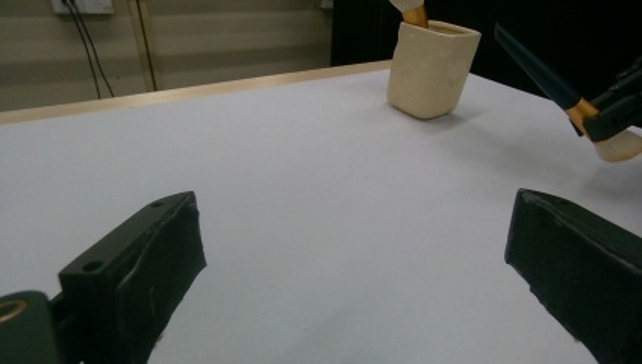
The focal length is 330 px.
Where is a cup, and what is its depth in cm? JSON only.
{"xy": [432, 69], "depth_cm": 39.8}
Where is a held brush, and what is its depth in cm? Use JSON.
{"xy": [564, 90], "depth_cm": 28.9}
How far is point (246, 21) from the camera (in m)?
1.51
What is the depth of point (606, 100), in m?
0.30
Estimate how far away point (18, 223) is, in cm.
22.7
